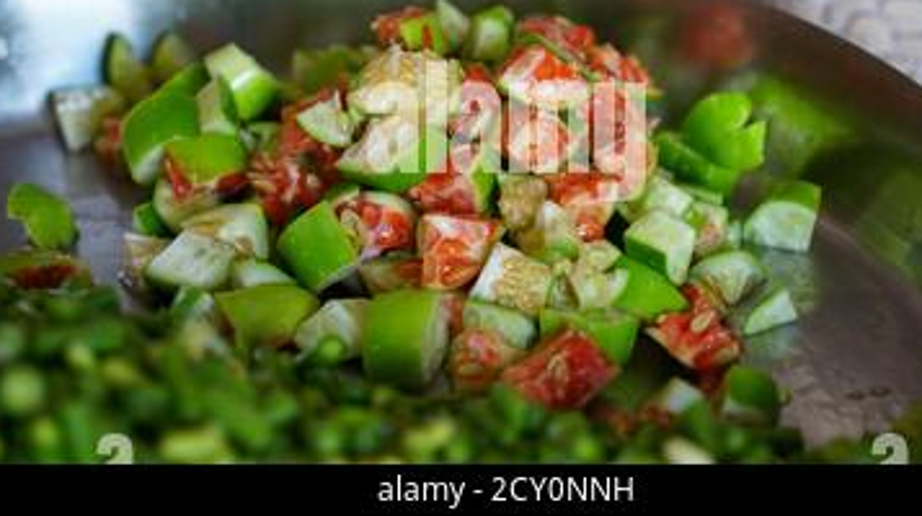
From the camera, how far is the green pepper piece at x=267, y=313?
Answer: Approximately 63.6 centimetres
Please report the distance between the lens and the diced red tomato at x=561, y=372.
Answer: Approximately 61.7 centimetres
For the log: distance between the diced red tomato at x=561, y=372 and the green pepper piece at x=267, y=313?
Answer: Approximately 6.8 centimetres
